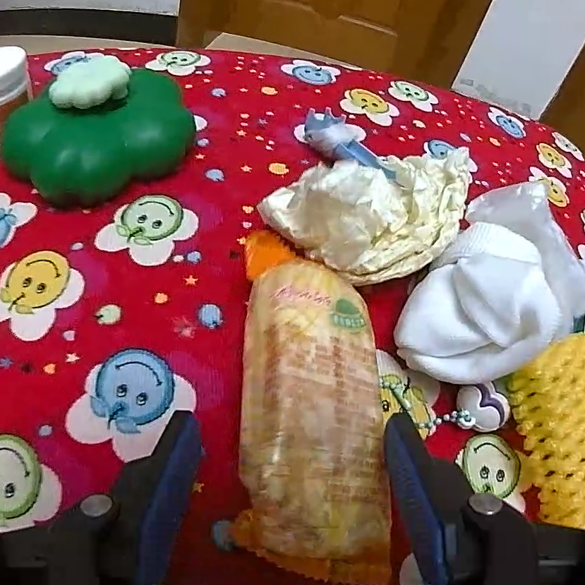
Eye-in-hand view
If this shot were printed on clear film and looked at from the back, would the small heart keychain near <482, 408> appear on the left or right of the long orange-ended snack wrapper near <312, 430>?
Left.
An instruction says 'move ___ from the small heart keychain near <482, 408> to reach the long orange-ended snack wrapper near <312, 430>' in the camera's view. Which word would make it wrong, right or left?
Right.
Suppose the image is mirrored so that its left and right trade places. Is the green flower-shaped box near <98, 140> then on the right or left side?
Right.
